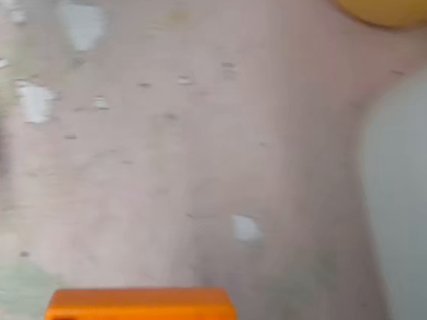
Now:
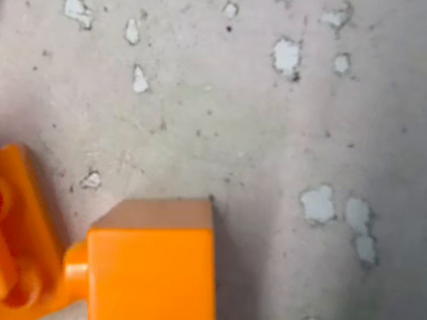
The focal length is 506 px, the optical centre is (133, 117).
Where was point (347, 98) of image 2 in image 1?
out of view
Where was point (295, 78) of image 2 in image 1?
out of view
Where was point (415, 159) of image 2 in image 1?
out of view
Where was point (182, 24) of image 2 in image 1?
out of view
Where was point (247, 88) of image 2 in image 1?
out of view
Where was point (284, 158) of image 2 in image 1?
out of view
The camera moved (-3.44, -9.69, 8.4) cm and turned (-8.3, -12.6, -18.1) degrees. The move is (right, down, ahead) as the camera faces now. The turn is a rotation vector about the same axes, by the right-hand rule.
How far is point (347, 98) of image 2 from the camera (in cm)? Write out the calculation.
Match in image 1: out of view, so can't triangulate
Depth by eye ≈ 10.9 cm
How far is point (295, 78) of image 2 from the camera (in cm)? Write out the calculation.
Match in image 1: out of view, so can't triangulate
Depth by eye ≈ 10.9 cm
